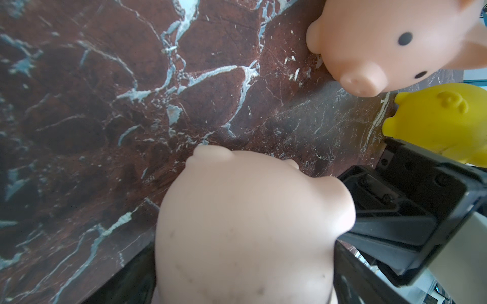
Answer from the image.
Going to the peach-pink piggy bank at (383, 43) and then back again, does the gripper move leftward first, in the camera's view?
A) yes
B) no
B
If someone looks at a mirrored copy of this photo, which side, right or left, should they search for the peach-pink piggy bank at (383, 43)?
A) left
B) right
A
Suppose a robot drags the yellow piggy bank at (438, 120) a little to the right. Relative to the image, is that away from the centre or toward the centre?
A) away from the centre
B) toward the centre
A
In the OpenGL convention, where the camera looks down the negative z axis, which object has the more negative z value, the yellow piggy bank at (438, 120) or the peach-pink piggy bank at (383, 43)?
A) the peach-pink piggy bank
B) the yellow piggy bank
B
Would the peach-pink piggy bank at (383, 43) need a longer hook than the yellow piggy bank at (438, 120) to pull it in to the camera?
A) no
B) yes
A
